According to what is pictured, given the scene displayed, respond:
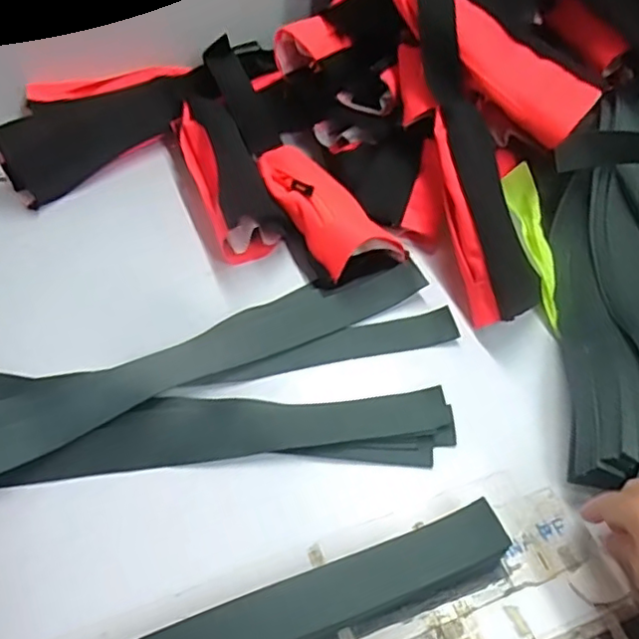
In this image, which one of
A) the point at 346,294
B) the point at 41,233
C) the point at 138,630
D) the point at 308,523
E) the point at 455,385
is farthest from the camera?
the point at 41,233

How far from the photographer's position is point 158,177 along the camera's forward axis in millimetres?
748

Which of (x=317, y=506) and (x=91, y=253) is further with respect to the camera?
(x=91, y=253)

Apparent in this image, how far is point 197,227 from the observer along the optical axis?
70.4 cm

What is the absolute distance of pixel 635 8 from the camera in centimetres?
58.0

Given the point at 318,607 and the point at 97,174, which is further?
the point at 97,174

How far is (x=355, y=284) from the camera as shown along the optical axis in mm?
631

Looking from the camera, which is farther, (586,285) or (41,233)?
(41,233)

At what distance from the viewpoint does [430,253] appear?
2.205 ft

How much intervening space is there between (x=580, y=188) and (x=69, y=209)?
564 millimetres

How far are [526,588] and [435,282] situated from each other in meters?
0.299

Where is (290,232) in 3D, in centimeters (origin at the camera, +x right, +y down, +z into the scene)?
(-3.1, -9.3, 66.5)

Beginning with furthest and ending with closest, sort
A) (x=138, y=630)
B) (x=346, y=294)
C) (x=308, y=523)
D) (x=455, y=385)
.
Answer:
(x=346, y=294)
(x=455, y=385)
(x=308, y=523)
(x=138, y=630)

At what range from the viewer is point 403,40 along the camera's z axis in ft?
2.205

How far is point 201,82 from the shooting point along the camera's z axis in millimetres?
767

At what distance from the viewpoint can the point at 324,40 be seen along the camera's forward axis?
69.7 cm

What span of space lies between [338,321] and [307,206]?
122 mm

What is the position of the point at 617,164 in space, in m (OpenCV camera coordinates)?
(0.298, -0.154, 0.619)

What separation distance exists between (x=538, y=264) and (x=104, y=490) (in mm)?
452

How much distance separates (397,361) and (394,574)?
195 mm

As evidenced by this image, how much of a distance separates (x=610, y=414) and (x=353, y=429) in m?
0.202

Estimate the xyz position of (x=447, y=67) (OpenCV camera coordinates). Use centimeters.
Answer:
(12.7, -25.1, 61.9)

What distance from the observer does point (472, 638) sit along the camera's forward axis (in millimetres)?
431
